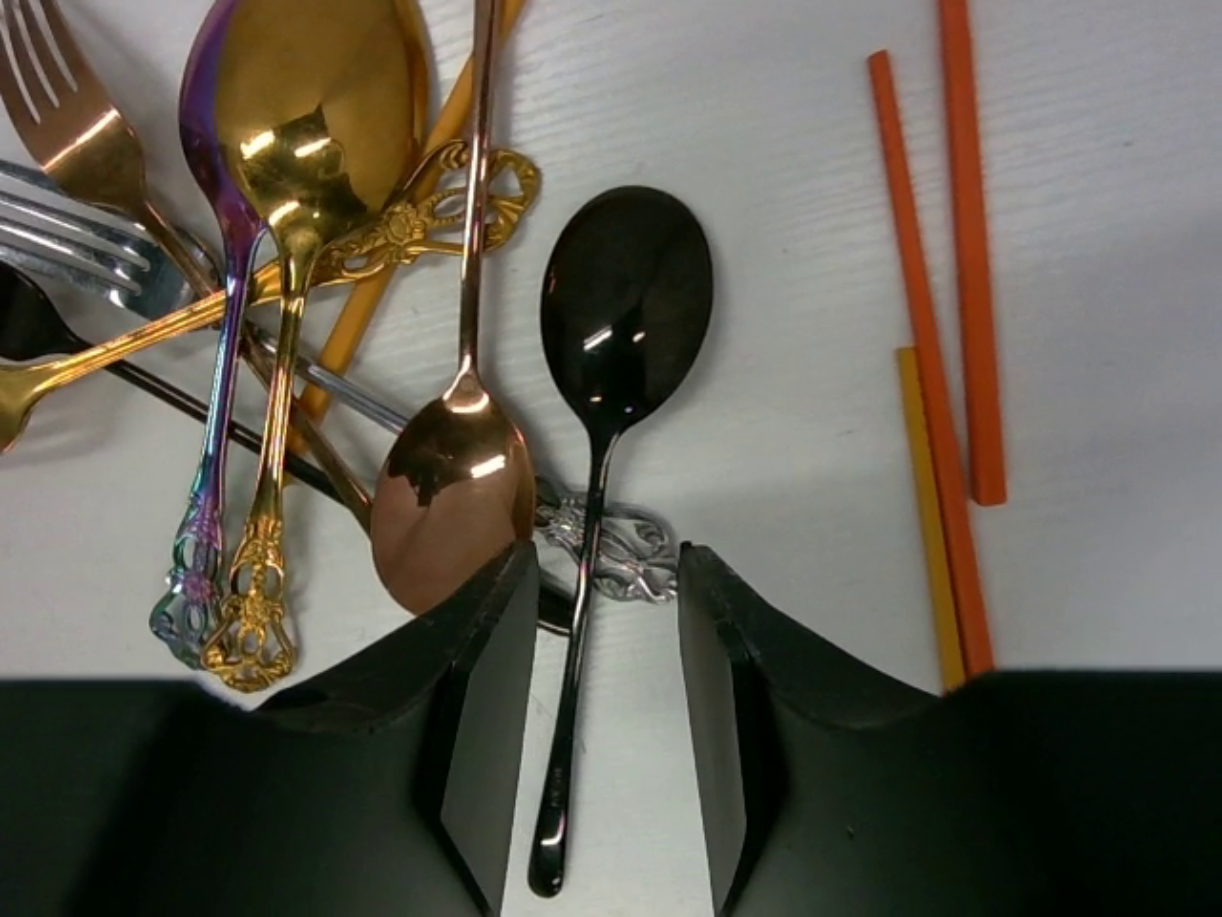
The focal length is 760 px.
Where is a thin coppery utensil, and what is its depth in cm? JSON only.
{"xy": [83, 142], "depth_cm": 17.0}
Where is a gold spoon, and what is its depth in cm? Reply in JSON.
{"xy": [455, 482], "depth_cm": 17.3}
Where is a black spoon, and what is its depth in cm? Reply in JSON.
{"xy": [631, 268], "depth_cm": 16.7}
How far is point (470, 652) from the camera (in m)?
0.09
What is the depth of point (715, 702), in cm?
10.0
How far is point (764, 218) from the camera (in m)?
0.17
